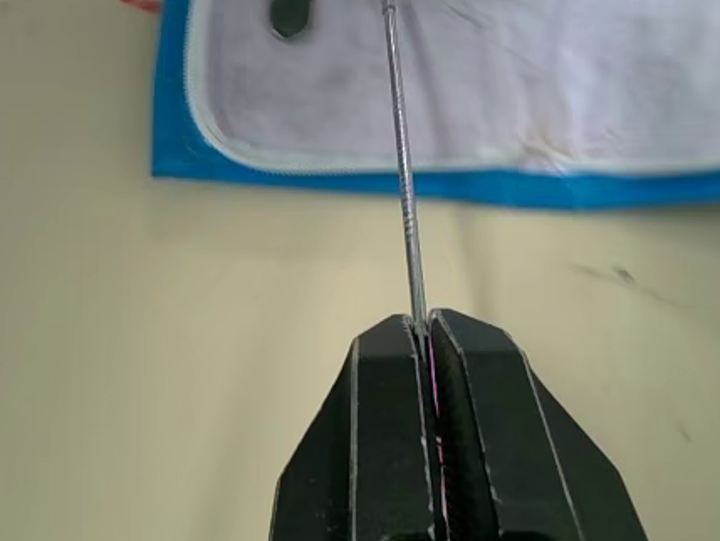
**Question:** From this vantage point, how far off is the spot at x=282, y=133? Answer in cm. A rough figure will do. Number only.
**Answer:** 16

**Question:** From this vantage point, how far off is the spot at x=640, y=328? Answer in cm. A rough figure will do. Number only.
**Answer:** 17

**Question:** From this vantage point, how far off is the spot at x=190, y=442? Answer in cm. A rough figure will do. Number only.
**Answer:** 14

